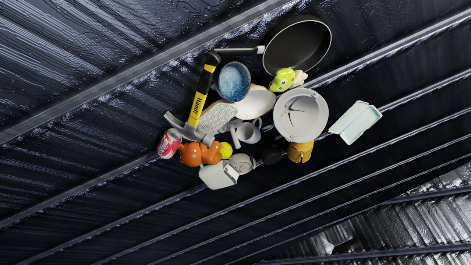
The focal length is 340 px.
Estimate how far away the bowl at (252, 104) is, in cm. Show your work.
Opposite edges: (265, 87), (238, 118)
Real span ≈ 13.2 cm
Span in the image = √((265 - 238)² + (118 - 87)²) = 41 px
Distance = focal length · real span / span in the image = 340 · 13.2 / 41 = 109.5 cm
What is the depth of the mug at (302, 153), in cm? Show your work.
Opposite edges: (286, 151), (311, 151)
Real span ≈ 10.2 cm
Span in the image = 311 - 286 = 25 px
Distance = focal length · real span / span in the image = 340 · 10.2 / 25 = 138.7 cm
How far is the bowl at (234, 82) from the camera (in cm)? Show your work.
Opposite edges: (232, 61), (232, 102)
Real span ≈ 11.8 cm
Span in the image = 102 - 61 = 41 px
Distance = focal length · real span / span in the image = 340 · 11.8 / 41 = 97.9 cm
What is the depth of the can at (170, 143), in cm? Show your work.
Opposite edges: (175, 129), (160, 157)
Real span ≈ 10.8 cm
Span in the image = √((175 - 160)² + (157 - 129)²) = 32 px
Distance = focal length · real span / span in the image = 340 · 10.8 / 32 = 114.8 cm
